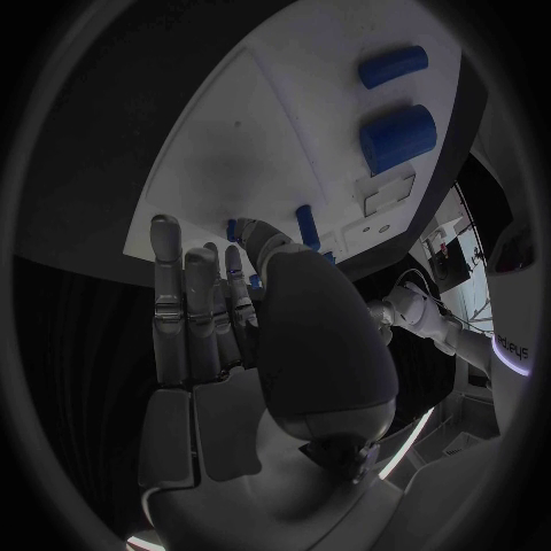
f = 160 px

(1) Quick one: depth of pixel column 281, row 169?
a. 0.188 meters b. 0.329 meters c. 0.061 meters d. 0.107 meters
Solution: d
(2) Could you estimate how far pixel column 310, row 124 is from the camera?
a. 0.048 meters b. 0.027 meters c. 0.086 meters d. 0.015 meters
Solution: c
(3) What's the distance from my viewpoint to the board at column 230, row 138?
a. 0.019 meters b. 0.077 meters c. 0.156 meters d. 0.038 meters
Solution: b
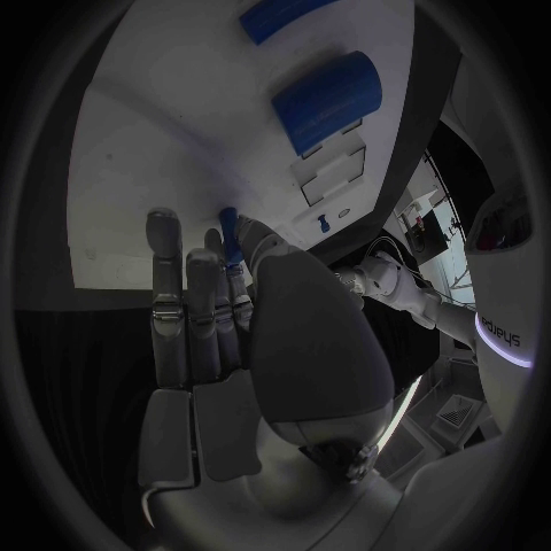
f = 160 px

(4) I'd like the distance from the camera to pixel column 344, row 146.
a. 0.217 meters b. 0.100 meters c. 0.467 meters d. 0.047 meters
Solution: b
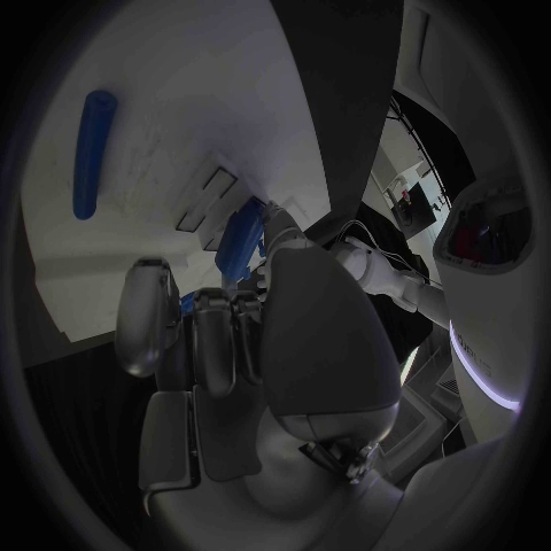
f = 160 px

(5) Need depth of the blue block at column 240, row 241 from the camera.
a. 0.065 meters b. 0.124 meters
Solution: b
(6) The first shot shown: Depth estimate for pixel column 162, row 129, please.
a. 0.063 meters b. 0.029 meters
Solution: a
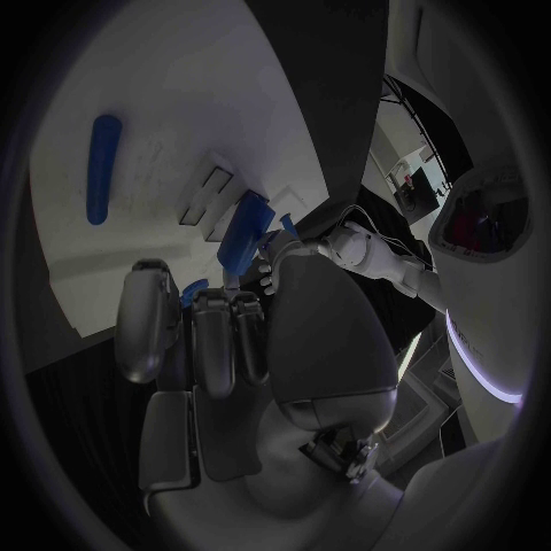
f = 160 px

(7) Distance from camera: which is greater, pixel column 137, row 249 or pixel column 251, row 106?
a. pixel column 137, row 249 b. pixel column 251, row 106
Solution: a
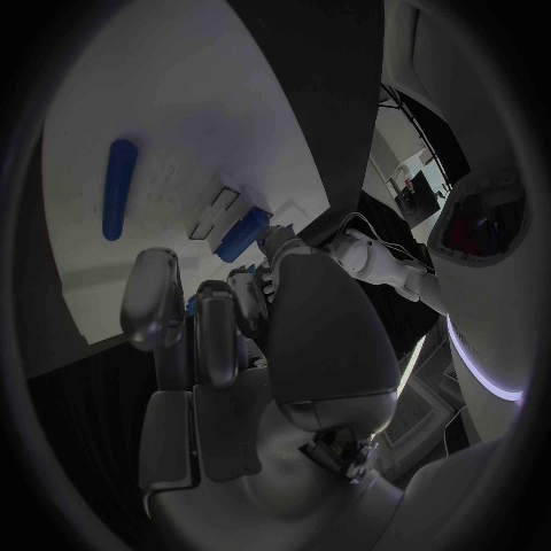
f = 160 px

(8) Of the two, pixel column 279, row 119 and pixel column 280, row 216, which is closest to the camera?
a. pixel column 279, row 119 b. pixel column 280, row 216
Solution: a
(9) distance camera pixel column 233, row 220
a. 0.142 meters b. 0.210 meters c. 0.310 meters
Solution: a
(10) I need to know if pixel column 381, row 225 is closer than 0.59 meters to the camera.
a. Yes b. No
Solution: b
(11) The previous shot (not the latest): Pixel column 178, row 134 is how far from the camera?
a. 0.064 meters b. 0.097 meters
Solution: a
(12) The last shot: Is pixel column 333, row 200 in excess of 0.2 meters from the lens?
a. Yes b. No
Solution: a
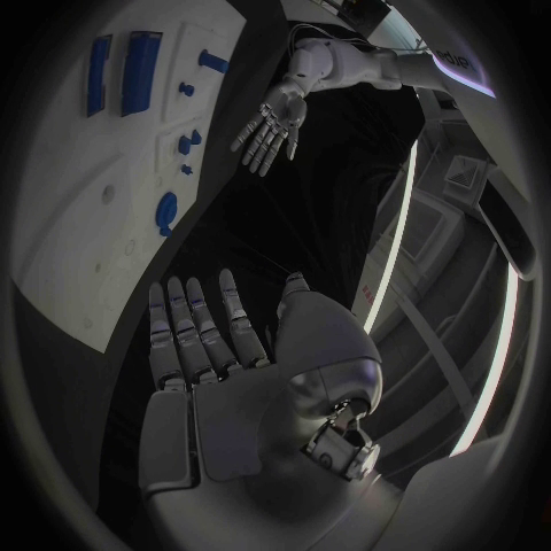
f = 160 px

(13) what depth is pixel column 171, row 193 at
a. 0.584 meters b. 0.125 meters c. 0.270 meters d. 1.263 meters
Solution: c
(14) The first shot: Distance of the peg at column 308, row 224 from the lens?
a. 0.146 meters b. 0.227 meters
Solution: a
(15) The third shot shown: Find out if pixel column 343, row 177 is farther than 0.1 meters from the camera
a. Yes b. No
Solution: a
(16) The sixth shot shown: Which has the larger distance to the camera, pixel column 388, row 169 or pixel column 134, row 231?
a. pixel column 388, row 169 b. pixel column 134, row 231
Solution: a
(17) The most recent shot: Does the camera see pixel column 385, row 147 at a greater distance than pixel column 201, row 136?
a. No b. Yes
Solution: b
